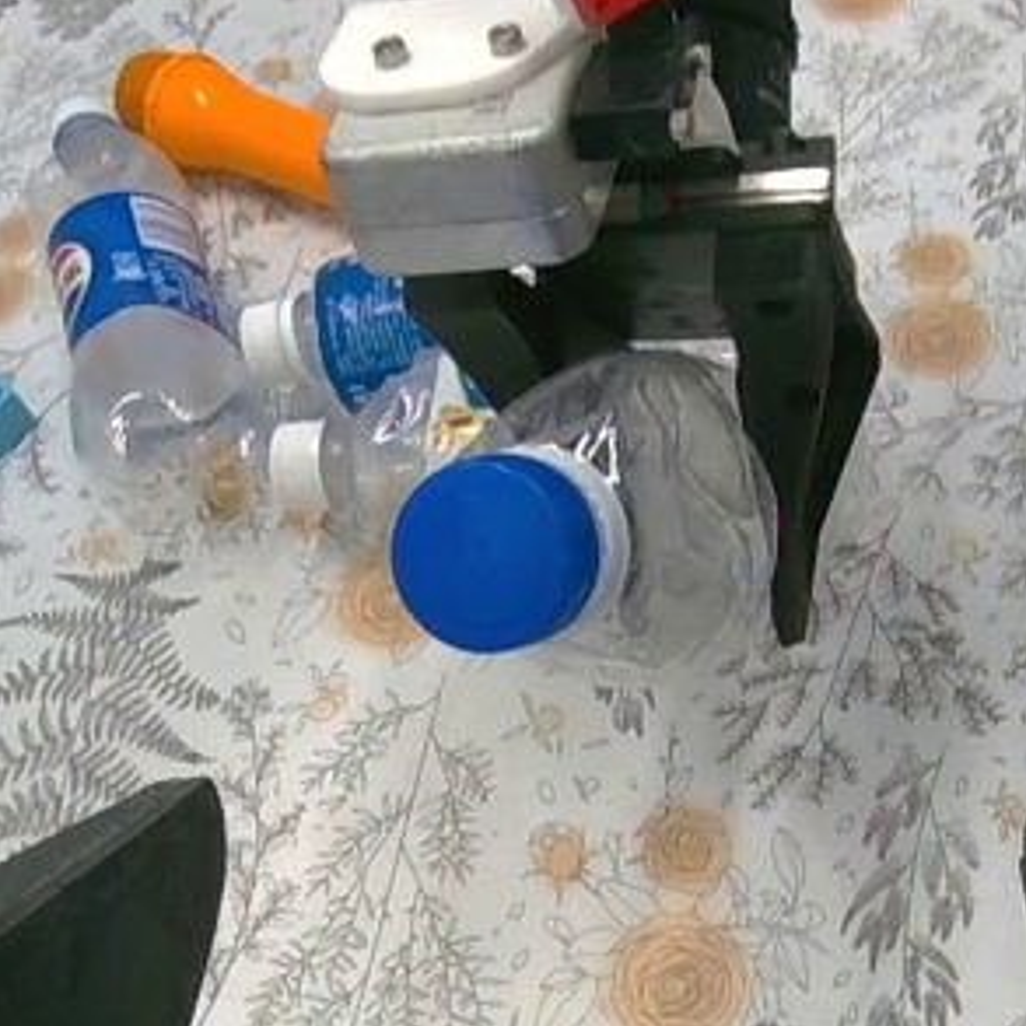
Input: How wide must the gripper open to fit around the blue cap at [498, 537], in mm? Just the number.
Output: 31
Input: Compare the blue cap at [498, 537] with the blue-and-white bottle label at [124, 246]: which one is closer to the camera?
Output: blue cap
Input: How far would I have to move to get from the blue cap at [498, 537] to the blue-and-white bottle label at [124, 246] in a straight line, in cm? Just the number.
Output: 37.2
